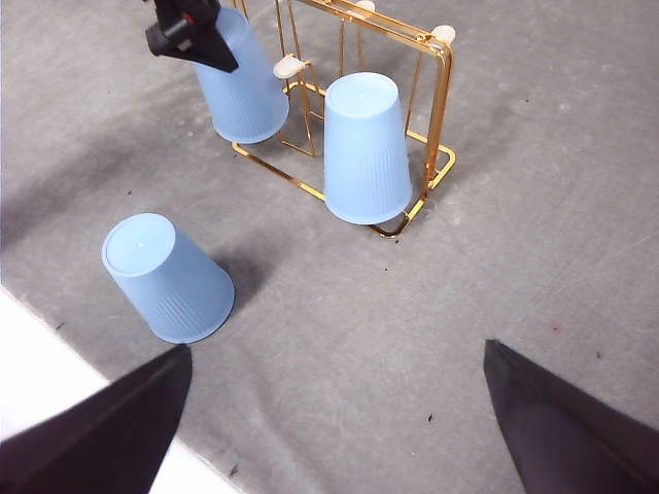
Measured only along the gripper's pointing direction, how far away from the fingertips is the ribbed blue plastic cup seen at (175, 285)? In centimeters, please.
22 centimeters
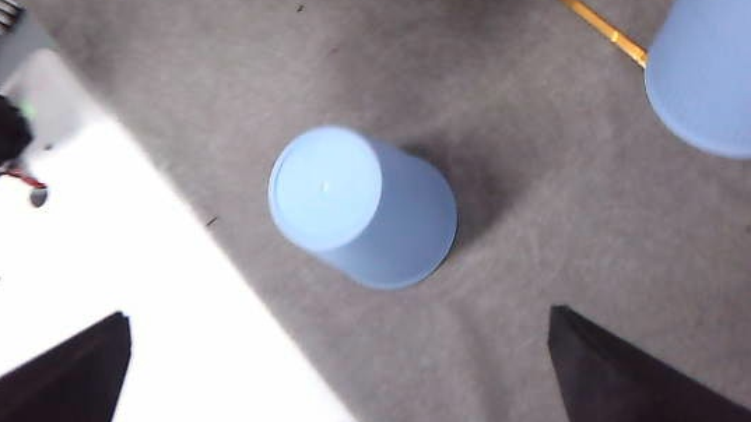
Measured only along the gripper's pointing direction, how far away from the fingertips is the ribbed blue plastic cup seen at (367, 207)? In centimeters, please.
15 centimeters
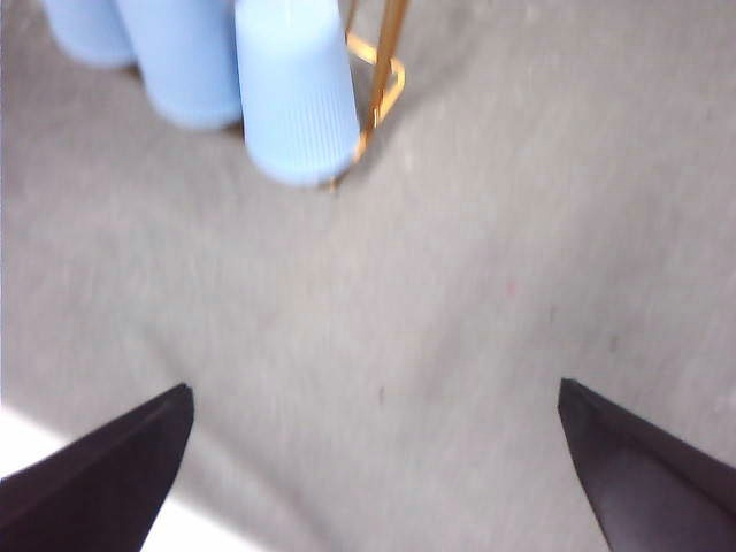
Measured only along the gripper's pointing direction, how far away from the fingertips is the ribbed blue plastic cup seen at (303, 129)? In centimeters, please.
22 centimeters
